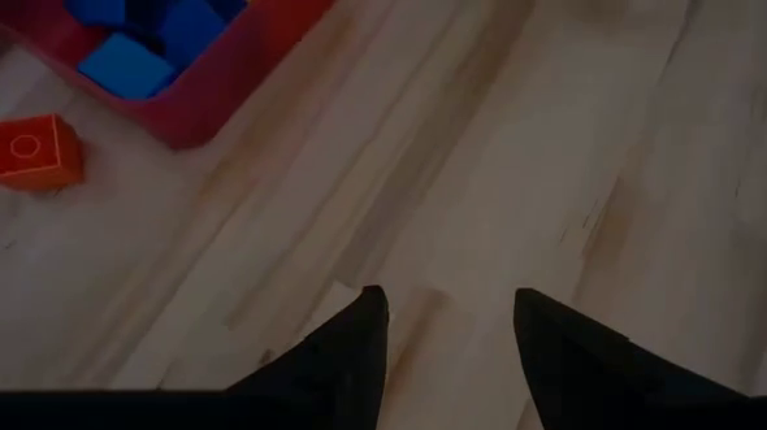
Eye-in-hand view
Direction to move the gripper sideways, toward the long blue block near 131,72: left.
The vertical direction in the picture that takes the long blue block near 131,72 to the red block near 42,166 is down.
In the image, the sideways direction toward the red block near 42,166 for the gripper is left.
